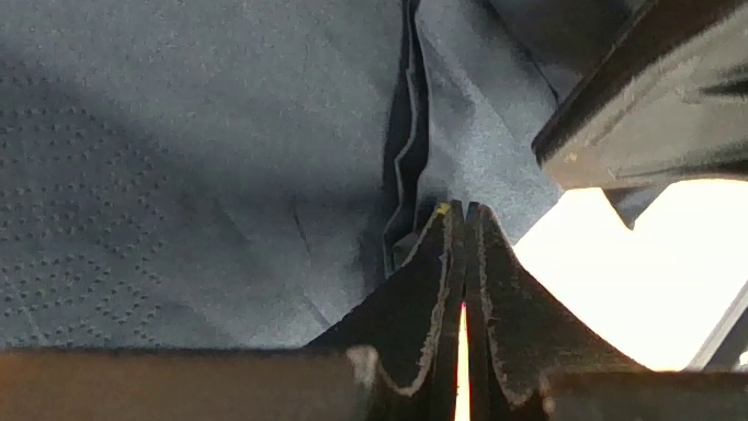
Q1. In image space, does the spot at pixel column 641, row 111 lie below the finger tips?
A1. No

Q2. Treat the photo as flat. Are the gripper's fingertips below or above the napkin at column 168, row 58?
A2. Below

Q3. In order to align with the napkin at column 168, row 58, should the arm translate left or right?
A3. Left

